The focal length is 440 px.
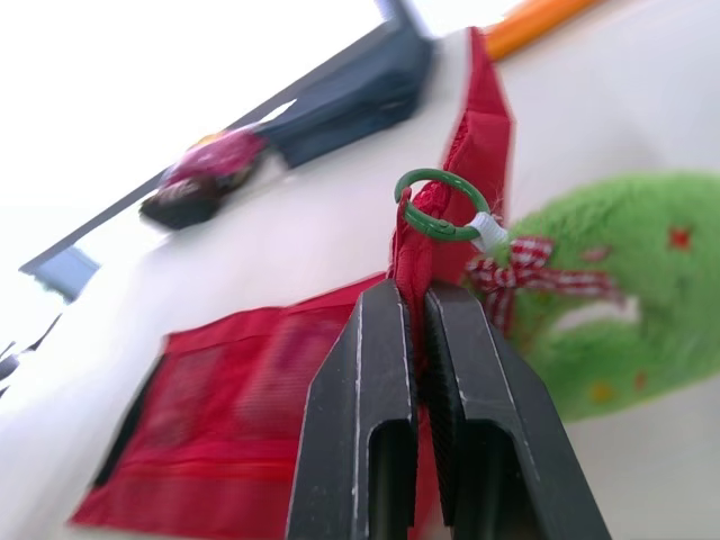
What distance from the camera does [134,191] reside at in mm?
1067

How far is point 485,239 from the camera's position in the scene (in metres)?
0.097

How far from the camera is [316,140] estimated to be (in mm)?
560

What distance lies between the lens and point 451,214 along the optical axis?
0.103 m

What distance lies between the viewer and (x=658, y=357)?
0.119 meters

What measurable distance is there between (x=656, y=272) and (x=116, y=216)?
1306mm

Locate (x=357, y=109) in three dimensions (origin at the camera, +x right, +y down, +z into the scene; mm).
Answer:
(-5, -184, 511)

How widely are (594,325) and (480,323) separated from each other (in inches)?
2.49

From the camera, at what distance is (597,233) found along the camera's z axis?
4.54 inches

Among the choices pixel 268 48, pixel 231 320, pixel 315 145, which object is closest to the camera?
pixel 231 320

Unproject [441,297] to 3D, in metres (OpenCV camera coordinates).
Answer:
(0.014, 0.005, 0.079)

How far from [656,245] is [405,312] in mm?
79

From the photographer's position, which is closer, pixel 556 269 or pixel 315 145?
pixel 556 269

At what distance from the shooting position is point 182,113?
928mm

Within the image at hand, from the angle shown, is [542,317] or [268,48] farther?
[268,48]

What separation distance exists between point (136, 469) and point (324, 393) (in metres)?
0.345

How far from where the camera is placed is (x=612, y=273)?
114 mm

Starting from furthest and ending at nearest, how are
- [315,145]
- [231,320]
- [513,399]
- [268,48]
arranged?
[268,48] > [315,145] > [231,320] > [513,399]

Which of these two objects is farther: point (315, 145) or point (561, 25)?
point (315, 145)

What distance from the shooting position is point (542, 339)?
0.115m

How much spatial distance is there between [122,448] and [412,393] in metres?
0.407

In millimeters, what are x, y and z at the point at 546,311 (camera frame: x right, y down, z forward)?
(48, 11, 113)
